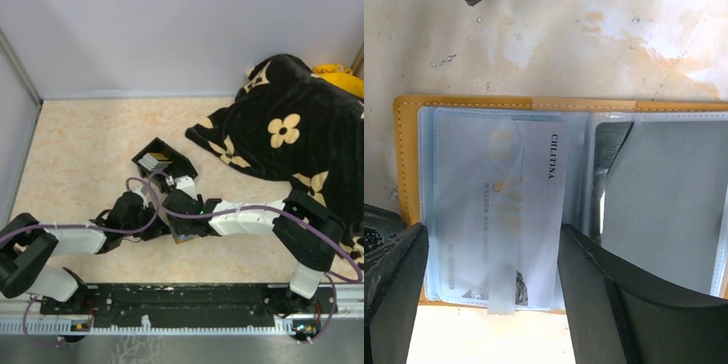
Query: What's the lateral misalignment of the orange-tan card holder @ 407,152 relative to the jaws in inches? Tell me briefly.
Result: 1.5 inches to the left or so.
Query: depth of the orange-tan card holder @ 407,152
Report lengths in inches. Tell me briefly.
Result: The orange-tan card holder @ 407,152 sits about 5.8 inches away.
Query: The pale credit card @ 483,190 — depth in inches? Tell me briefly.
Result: Its depth is about 5.6 inches.
